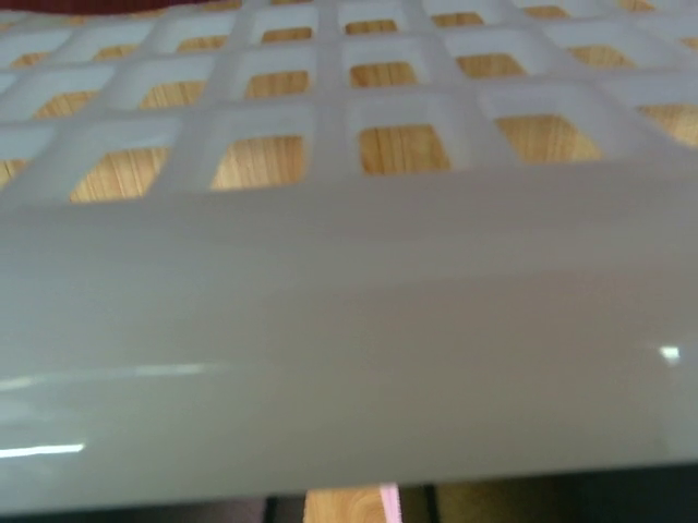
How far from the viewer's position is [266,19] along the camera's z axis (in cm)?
9.8

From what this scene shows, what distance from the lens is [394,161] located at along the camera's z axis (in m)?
0.12

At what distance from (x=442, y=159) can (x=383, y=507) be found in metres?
0.18

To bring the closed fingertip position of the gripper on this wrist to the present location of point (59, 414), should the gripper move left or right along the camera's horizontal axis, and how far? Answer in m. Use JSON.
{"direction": "left", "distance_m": 0.022}

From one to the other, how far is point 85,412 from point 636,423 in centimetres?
4.3

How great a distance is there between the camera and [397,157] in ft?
0.40

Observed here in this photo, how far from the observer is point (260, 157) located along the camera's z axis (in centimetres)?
12.1

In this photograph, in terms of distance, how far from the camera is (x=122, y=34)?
0.10m

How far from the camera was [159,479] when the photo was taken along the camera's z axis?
1.21 inches

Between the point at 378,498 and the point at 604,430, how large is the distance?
20.7 centimetres

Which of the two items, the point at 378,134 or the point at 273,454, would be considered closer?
the point at 273,454

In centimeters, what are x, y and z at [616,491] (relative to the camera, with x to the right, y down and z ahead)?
(1.8, 1.6, 2.9)

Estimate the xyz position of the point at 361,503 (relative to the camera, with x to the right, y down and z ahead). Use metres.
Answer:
(0.003, 0.120, 0.212)

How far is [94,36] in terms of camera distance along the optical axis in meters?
0.10

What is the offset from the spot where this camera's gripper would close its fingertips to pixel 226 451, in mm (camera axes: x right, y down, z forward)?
(-10, -5, -113)

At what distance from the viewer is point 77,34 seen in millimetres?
99

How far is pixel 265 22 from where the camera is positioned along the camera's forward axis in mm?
98

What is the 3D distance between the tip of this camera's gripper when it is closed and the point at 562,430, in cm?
11.8

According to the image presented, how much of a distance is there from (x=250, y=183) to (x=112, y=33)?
48 millimetres

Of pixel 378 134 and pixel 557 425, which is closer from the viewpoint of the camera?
pixel 557 425

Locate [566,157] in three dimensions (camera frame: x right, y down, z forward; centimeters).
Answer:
(6.2, -3.2, 12.5)
